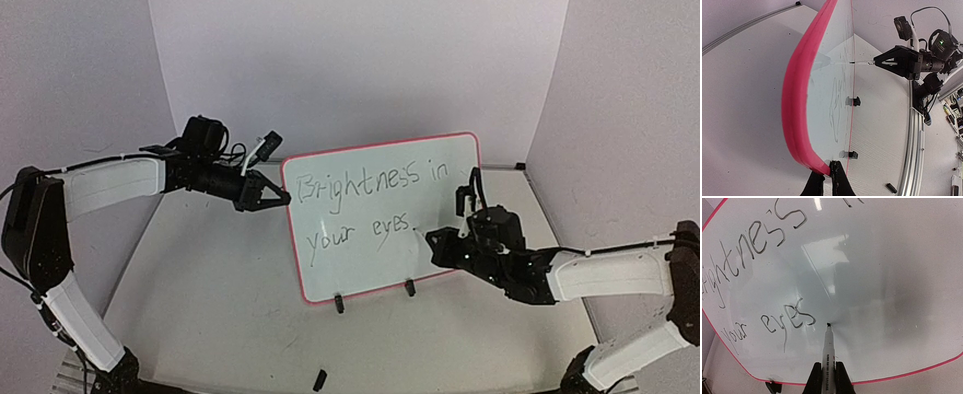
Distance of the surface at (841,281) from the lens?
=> 127 millimetres.
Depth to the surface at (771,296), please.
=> 150 millimetres.
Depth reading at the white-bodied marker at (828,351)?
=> 105 millimetres.
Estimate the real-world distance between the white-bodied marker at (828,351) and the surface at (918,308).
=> 97 millimetres.
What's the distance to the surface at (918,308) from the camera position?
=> 122 millimetres.
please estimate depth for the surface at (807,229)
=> 113 millimetres.
